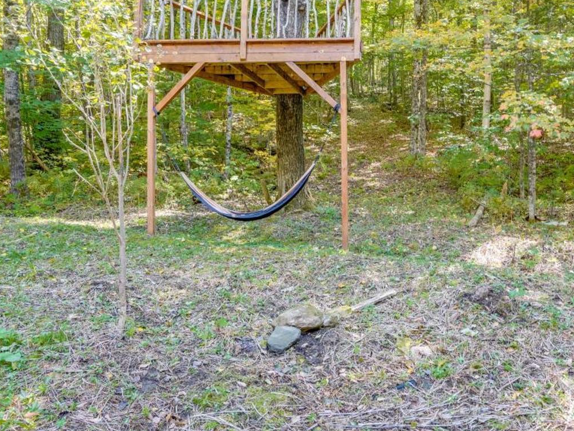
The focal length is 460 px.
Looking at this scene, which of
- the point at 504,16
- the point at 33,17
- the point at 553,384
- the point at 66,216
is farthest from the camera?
the point at 66,216

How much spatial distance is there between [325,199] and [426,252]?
2.78m

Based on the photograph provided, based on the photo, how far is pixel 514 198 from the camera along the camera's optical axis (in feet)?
19.8

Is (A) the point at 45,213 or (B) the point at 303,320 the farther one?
(A) the point at 45,213

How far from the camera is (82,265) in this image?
13.7ft

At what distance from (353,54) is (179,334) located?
2902 millimetres

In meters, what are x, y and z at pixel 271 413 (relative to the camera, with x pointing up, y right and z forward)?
(-0.84, -0.04, 2.11)

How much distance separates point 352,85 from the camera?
1498 centimetres

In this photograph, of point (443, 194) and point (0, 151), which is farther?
point (0, 151)

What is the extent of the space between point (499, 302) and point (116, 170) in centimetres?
255

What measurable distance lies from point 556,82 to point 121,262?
5151 mm

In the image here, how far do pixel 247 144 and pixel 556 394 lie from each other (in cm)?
893

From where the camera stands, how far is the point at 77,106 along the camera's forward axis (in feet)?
8.95

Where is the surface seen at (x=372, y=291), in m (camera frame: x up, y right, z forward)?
(-0.53, 0.63, 3.24)

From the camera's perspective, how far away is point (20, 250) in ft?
15.3

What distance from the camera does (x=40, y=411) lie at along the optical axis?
2.22 meters

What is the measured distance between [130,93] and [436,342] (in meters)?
2.31

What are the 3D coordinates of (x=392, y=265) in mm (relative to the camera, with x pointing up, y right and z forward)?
(-412, 908, 3780)

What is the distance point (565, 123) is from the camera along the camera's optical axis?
4.77 metres

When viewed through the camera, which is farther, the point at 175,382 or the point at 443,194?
the point at 443,194

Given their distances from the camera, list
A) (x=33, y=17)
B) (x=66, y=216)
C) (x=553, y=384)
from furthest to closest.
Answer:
(x=66, y=216), (x=33, y=17), (x=553, y=384)

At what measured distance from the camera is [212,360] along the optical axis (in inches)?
100

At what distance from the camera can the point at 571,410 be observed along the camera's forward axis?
183cm
